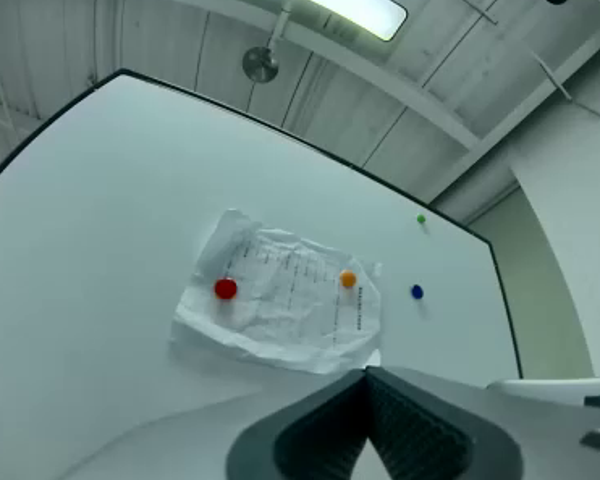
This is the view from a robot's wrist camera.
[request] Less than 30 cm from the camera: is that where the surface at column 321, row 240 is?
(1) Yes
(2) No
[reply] 2
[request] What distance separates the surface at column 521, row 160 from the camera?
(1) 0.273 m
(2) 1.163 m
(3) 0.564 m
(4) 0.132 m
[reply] 2
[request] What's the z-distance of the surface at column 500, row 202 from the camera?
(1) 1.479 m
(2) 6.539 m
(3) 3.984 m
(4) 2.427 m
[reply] 1
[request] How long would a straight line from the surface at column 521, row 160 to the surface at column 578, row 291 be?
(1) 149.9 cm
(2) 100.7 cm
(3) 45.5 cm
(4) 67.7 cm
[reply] 2
